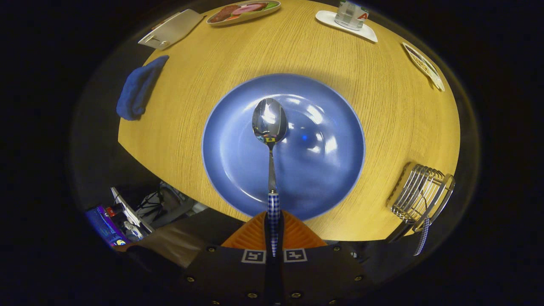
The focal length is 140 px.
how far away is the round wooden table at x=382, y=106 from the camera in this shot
The camera is 15.0 cm from the round wooden table at x=382, y=106.

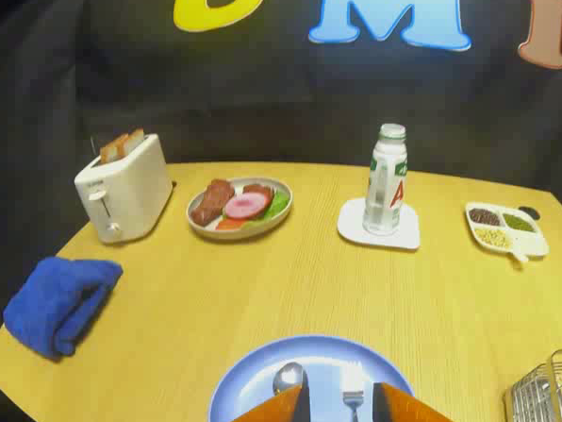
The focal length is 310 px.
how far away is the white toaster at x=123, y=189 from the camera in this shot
The camera is 47.9 cm from the white toaster at x=123, y=189.

